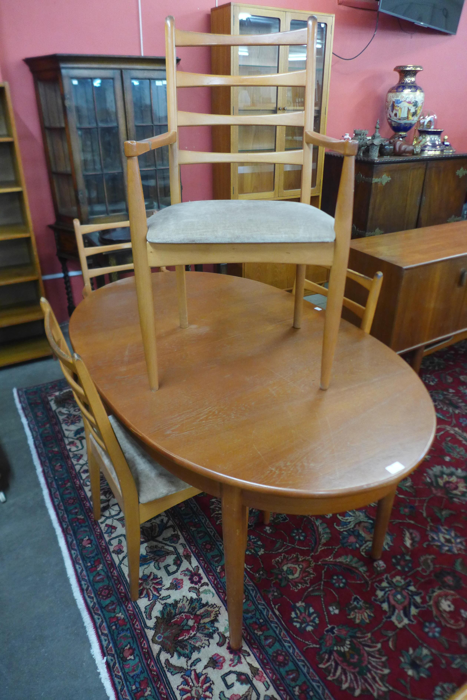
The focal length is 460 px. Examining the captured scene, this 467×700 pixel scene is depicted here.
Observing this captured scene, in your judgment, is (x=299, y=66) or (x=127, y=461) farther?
(x=299, y=66)

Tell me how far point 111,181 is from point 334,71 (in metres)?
2.12

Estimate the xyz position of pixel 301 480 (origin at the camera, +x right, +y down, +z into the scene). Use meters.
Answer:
(0.12, 0.24, 0.84)

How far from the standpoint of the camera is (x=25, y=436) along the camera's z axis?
78.5 inches

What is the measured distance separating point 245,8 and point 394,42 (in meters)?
1.74

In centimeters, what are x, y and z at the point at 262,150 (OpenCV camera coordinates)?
(20, -135, 313)

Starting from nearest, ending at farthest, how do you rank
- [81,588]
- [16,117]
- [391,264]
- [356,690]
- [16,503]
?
[356,690] < [81,588] < [16,503] < [391,264] < [16,117]

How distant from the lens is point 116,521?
5.12 feet

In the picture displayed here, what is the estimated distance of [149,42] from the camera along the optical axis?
9.01 ft

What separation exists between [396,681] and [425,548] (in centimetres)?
45

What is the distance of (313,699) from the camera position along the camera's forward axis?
3.46 ft

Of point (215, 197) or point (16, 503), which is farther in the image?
point (215, 197)

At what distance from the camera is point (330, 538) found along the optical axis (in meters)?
1.48

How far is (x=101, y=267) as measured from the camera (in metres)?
2.16

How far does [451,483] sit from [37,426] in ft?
5.64

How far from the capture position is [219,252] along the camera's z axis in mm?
1079

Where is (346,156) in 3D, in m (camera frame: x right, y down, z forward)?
(0.24, -0.41, 0.97)

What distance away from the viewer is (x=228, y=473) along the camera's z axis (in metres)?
0.85

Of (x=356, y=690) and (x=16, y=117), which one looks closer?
(x=356, y=690)

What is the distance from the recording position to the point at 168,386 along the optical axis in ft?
3.69

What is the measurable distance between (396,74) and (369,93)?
1.15 ft

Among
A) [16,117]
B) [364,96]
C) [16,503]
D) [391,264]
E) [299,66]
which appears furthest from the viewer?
[364,96]

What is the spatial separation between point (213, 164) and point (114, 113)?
3.02 feet
